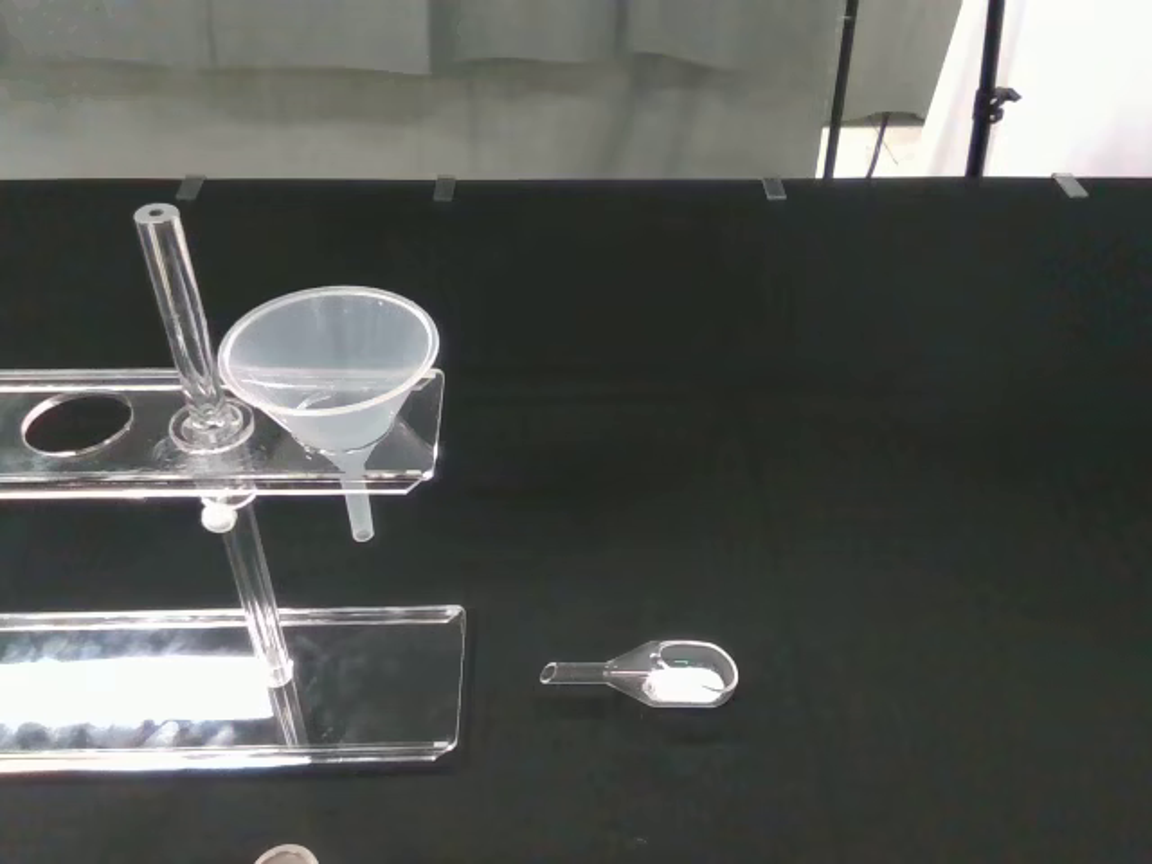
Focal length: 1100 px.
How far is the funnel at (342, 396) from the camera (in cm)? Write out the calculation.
Physical size ≈ 7.5 cm
Opposite edges: (293, 438), (432, 321)
Apparent size = √((432 - 293)² + (438 - 321)²) = 182 px
Depth = focal length · physical size / apparent size = 1100 · 7.5 / 182 = 45.3 cm
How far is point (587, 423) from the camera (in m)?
0.771
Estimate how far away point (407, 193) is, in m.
1.001
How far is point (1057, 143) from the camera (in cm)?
121.2
